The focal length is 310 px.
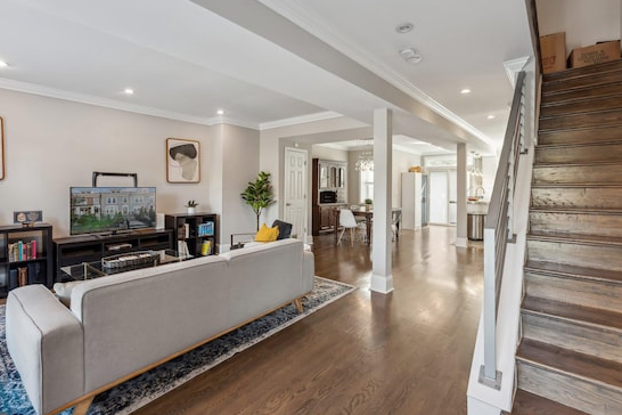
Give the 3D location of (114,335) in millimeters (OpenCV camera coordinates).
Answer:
(-1128, 730, 1707)

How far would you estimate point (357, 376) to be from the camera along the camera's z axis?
7.12ft

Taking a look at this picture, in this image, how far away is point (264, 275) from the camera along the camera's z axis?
267cm

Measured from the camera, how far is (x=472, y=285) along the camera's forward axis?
418 cm

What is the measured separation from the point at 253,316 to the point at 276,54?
213 centimetres

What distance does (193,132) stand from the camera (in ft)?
18.5

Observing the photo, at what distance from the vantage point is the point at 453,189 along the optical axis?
1060 centimetres

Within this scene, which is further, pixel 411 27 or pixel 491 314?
pixel 411 27

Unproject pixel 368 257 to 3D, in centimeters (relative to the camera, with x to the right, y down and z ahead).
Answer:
(103, 89, 570)

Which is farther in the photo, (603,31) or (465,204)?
(465,204)

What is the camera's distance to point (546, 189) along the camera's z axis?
2.55 meters

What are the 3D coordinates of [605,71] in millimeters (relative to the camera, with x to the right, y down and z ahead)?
(3268, -1529, 3561)

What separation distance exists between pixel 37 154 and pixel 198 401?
404 centimetres

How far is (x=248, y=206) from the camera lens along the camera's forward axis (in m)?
6.35

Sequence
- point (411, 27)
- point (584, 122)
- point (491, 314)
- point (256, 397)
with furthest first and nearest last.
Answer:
point (584, 122)
point (411, 27)
point (256, 397)
point (491, 314)

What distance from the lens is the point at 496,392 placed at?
1623mm

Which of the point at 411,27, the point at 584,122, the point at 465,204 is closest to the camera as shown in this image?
the point at 411,27

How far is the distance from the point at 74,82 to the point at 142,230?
2204 millimetres

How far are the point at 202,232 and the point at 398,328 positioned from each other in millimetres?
3843

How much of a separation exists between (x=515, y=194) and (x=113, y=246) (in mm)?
4754

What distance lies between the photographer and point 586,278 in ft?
6.25

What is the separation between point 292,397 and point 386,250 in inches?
91.3

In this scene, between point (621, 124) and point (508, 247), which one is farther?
point (621, 124)
